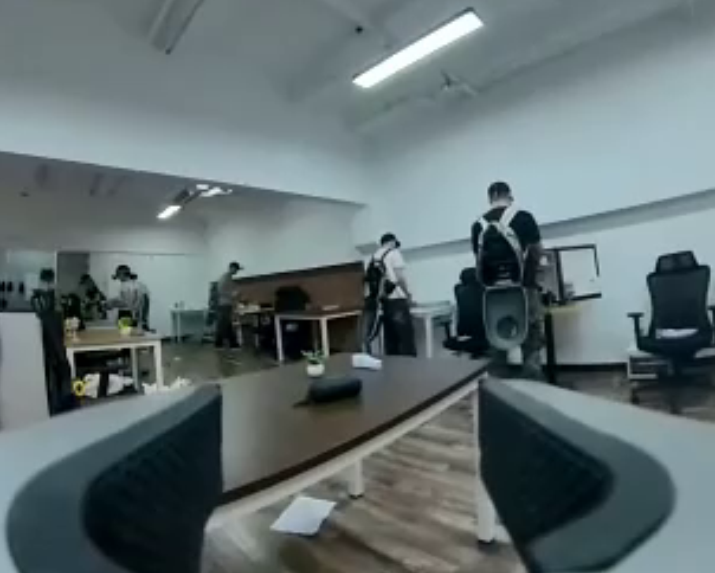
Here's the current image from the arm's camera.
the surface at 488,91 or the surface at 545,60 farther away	The surface at 488,91.
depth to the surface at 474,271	3.8 meters.
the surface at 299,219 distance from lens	5.9 meters.
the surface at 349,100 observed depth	4.0 meters.
